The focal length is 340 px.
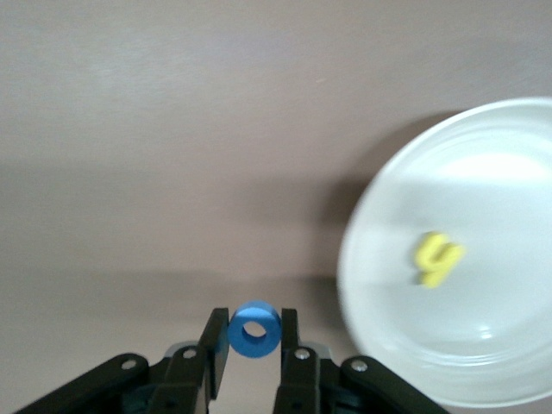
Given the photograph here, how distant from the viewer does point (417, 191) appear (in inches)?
8.17

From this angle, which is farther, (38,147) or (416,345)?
(416,345)

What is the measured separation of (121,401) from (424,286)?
0.627 feet

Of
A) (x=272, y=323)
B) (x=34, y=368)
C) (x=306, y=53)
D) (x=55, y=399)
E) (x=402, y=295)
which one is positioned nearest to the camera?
(x=55, y=399)

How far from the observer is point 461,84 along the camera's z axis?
0.201 m

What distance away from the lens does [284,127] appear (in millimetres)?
207

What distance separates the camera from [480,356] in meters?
0.233

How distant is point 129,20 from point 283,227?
155mm

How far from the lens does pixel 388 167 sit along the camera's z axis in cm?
18.5

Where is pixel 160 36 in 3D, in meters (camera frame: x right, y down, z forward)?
(-0.069, -0.102, 0.196)

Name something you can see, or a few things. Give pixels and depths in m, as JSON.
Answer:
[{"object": "beige plate", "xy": [482, 353], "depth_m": 0.233}]

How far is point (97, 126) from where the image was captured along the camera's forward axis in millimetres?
207

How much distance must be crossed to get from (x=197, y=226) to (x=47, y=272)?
0.366 ft

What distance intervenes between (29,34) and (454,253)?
0.290 m

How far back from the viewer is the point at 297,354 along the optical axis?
0.384 ft

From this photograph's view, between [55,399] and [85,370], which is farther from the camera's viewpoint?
[85,370]

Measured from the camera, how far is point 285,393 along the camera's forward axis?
9.1cm

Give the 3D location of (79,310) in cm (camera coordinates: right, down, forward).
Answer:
(-14.1, 7.2, 23.5)
